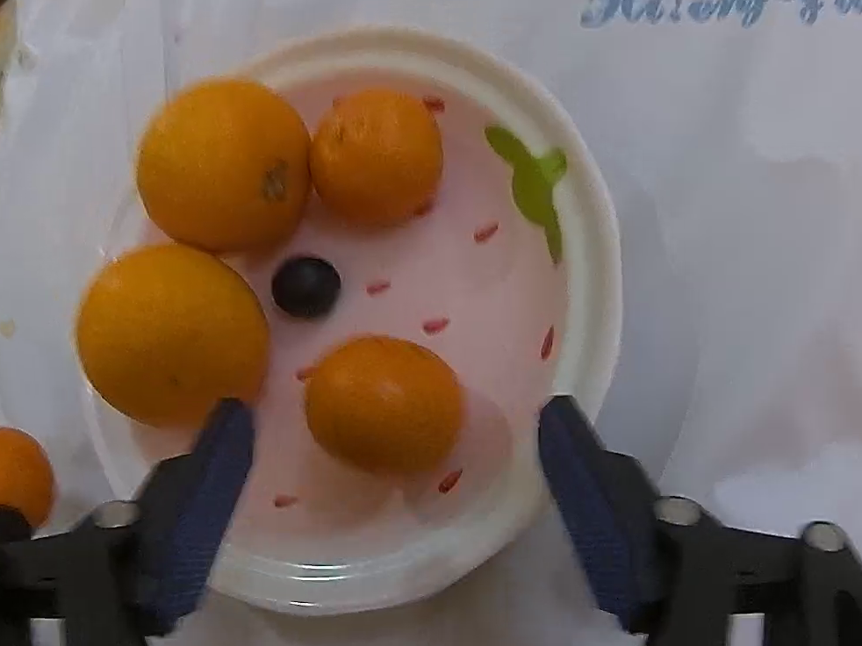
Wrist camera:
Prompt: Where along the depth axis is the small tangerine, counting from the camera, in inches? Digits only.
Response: 5.1

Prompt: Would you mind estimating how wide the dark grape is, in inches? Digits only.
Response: 0.9

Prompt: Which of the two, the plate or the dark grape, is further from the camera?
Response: dark grape

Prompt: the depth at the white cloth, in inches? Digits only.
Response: 4.8

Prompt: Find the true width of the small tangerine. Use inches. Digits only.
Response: 1.7

